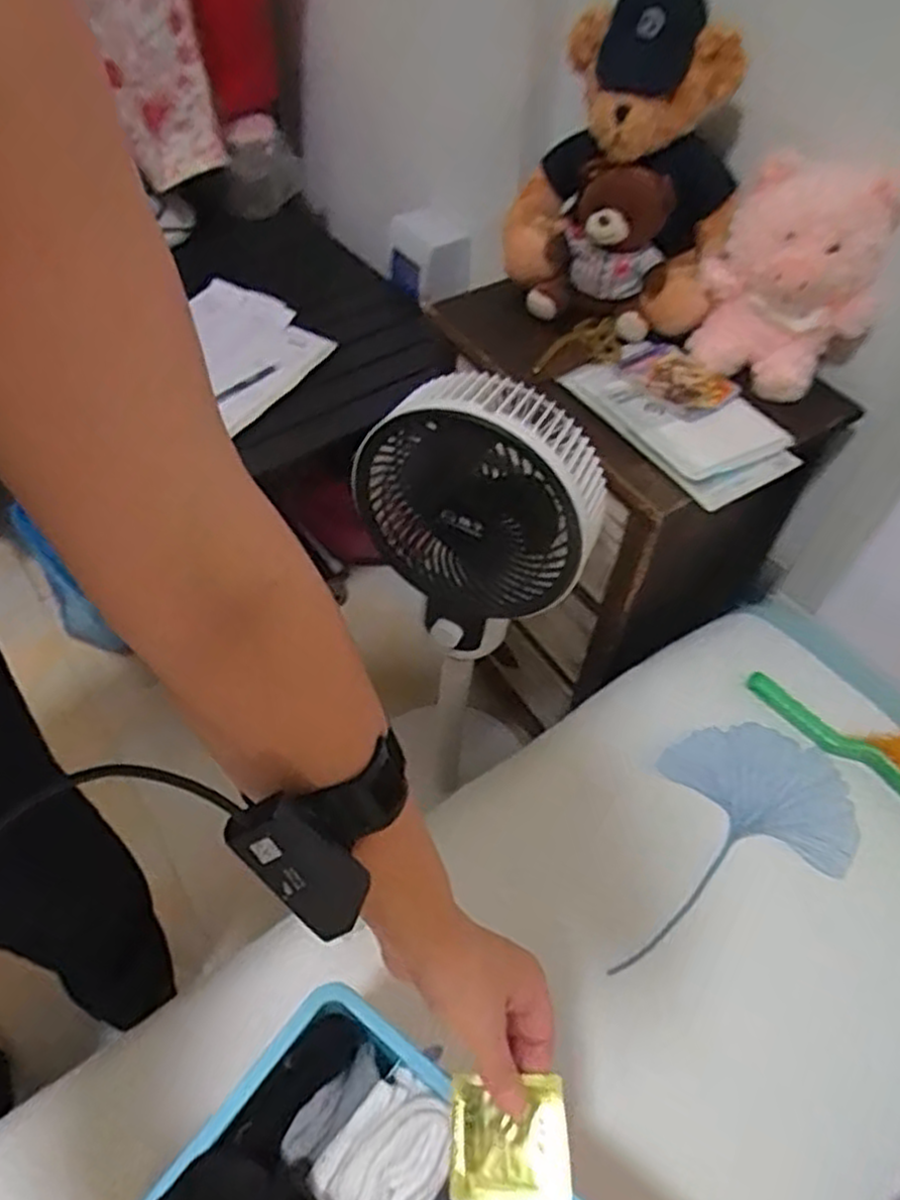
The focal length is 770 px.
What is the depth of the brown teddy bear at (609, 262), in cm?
82.0
